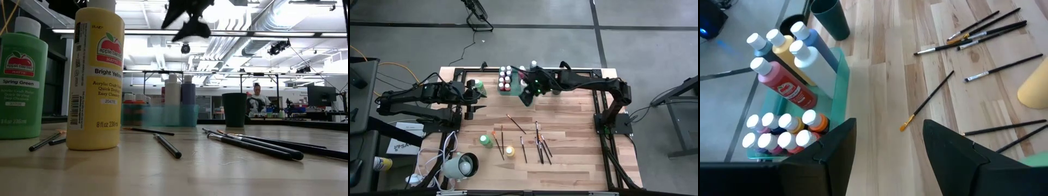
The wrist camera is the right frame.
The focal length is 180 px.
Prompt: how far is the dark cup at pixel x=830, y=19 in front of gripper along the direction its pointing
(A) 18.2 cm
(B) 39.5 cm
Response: (B)

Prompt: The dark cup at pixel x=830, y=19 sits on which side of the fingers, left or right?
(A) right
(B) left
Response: (B)

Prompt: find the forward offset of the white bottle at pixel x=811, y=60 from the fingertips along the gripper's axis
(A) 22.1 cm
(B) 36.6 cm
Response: (A)

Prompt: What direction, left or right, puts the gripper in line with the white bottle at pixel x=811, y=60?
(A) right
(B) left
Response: (B)

